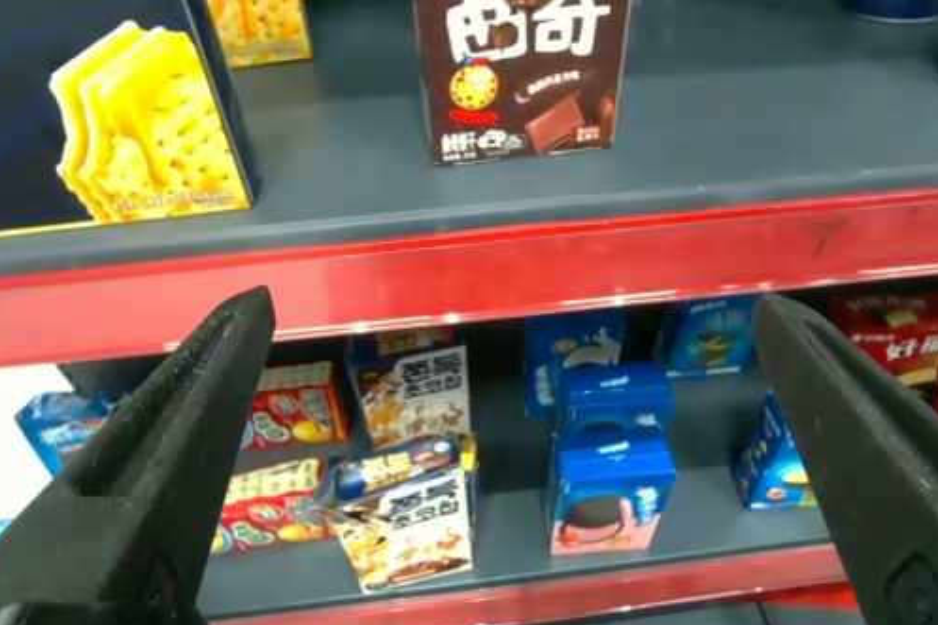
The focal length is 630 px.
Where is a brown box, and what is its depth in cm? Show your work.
Pixel: (521, 53)
Edge pixels: (423, 81), (619, 81)
Apparent size = 619 - 423 = 196 px
True size: about 9.0 cm
Depth = focal length * true size / apparent size = 630 * 9.0 / 196 = 28.9 cm
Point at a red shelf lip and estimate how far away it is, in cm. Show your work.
Pixel: (72, 316)
Edge pixels: (459, 232), (468, 320)
Apparent size = sqrt((468 - 459)^2 + (320 - 232)^2) = 88 px
True size: about 4.0 cm
Depth = focal length * true size / apparent size = 630 * 4.0 / 88 = 28.6 cm
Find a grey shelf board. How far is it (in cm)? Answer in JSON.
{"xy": [789, 101], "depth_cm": 34.5}
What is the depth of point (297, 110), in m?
0.35
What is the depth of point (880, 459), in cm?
8.7
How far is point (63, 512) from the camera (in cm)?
7.5
